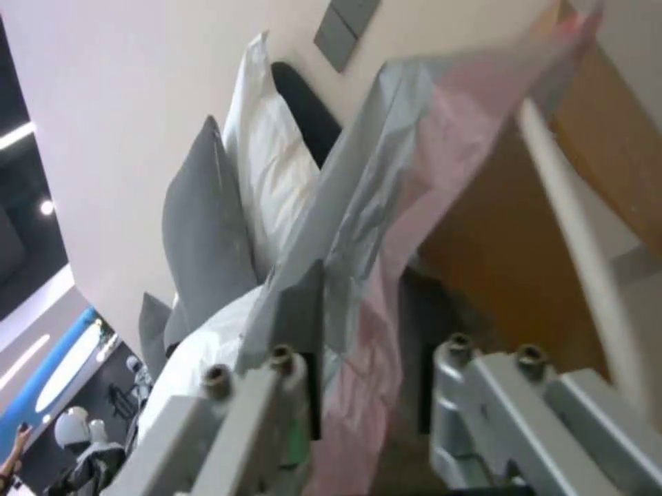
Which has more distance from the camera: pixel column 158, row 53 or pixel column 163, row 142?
pixel column 163, row 142

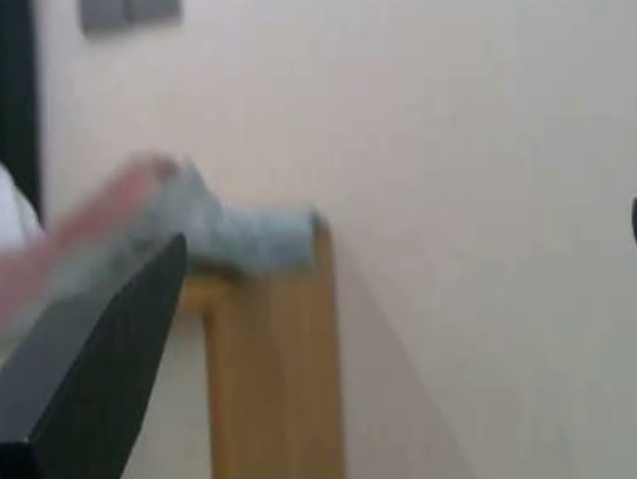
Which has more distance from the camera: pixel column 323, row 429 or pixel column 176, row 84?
pixel column 176, row 84

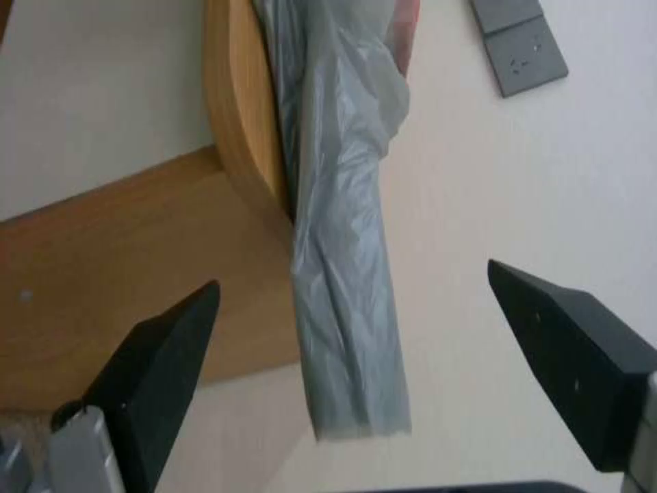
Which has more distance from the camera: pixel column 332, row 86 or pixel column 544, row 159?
pixel column 544, row 159

